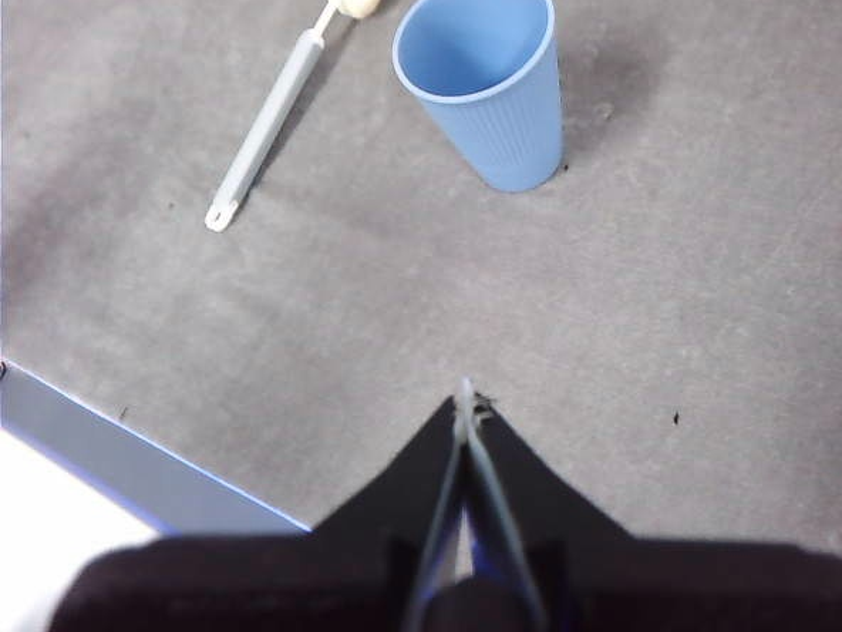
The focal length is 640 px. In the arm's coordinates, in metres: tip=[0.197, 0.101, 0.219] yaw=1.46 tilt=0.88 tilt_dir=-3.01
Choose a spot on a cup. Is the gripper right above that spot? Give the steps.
Cup: at (475, 41)
Going straight down, the gripper lands at: (578, 533)
Error right in the picture ≈ -0.032 m
Error up in the picture ≈ 0.254 m
Picture right, in the arm's axes = (cos(yaw), sin(yaw)) = (cos(1.46), sin(1.46)) = (0.111, 0.994)
Picture up, in the arm's axes = (-sin(yaw), cos(yaw)) = (-0.994, 0.111)
Move = error right × picture right + error up × picture up = -0.032 × (0.111, 0.994) + 0.254 × (-0.994, 0.111) = (-0.256, -0.004) m
New position = tip + move = (0.197, 0.101) + (-0.256, -0.004) = (-0.059, 0.097) m
Distance to move = √((-0.256)² + (-0.004)²) = 0.256 m
Lined up (within 0.02 m)? 0.256 ≥ 0.02, so no
